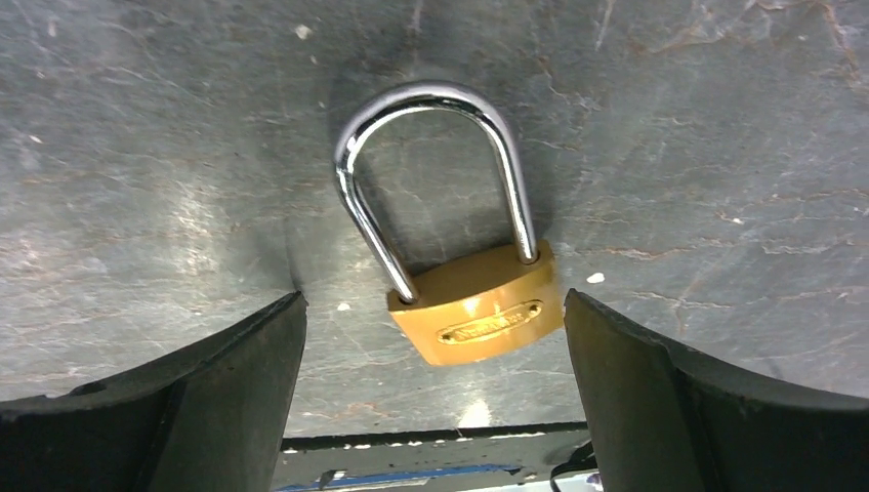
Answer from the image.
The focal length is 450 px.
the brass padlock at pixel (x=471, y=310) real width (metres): 0.047
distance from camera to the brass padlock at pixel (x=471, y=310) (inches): 5.7
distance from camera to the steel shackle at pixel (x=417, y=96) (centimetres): 9.9
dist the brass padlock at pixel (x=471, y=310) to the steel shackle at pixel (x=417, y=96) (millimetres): 72
